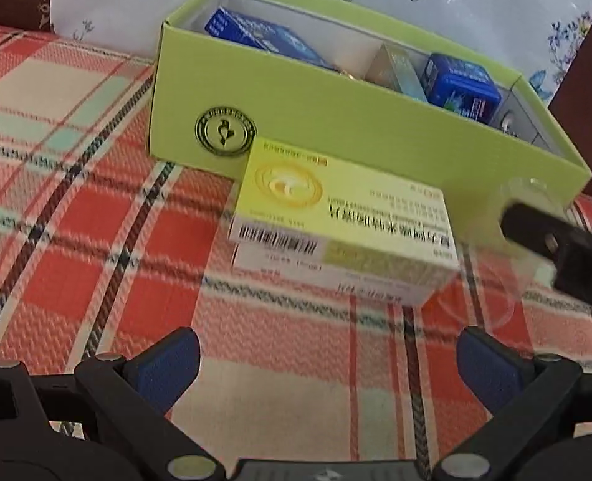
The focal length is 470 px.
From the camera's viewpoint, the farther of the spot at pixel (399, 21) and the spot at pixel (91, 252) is the spot at pixel (399, 21).
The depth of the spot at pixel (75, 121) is 28.0 centimeters.
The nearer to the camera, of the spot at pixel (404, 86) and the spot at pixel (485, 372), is the spot at pixel (485, 372).
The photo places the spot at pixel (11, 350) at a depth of 17.1 centimeters.
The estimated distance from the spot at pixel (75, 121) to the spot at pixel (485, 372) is 28.4 centimeters.
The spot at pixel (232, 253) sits 24.8 centimeters from the camera.
